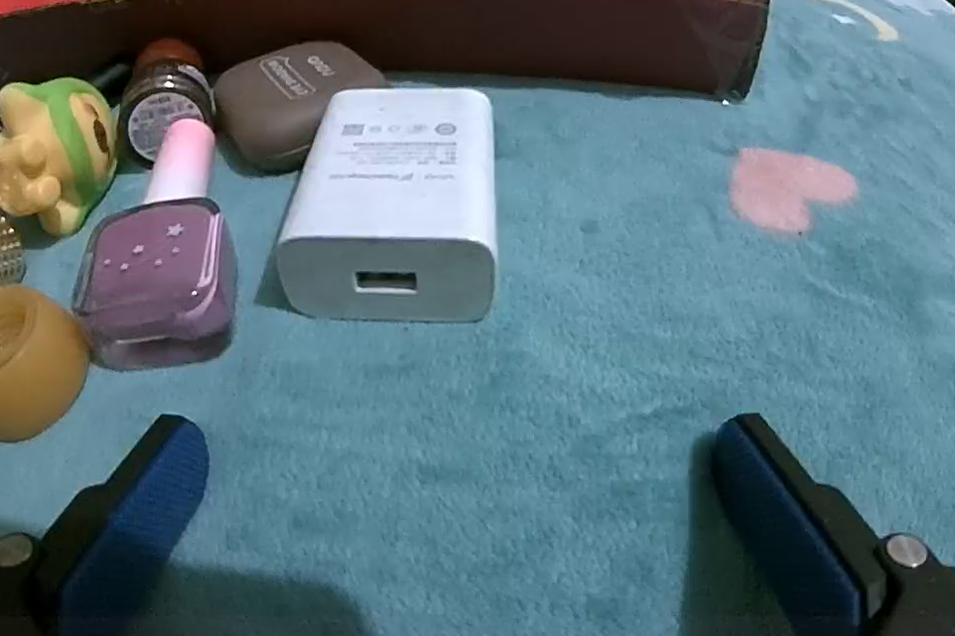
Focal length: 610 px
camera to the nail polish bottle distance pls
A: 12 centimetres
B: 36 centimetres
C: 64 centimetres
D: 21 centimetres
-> A
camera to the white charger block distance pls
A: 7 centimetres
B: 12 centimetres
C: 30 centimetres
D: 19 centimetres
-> B
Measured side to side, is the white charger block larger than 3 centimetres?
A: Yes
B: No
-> A
